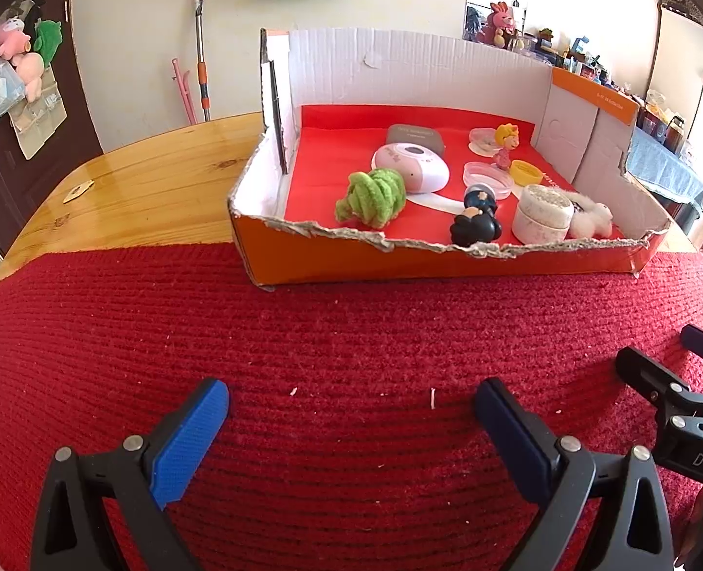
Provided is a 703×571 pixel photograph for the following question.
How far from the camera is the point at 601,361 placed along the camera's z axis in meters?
0.111

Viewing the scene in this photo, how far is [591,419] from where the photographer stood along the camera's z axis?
0.093 metres

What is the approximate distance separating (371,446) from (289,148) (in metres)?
0.224

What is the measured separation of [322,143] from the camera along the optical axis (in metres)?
0.244

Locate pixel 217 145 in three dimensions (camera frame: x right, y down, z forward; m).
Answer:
(-0.144, -0.153, 0.275)

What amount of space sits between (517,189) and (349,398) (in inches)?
8.08

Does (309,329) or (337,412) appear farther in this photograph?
(309,329)

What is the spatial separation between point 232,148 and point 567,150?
0.338 metres

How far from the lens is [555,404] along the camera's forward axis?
0.329ft

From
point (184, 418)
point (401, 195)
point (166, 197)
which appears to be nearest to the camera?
point (184, 418)

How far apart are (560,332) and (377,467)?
11.0 cm

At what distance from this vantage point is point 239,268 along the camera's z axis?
0.493 ft

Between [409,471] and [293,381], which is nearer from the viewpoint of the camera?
[409,471]

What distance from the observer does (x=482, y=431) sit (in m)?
0.097

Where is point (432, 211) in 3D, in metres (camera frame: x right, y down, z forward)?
(0.050, -0.046, 0.177)

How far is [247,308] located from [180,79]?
51.25 inches

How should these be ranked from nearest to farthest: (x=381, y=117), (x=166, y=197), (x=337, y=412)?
(x=337, y=412)
(x=166, y=197)
(x=381, y=117)

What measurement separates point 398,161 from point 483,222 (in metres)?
0.070

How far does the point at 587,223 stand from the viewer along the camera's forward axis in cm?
15.0

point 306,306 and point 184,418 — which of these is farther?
point 306,306

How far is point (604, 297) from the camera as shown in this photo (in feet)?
0.450

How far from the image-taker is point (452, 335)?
124 mm

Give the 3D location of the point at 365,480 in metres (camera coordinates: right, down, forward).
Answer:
(0.005, 0.067, 0.087)
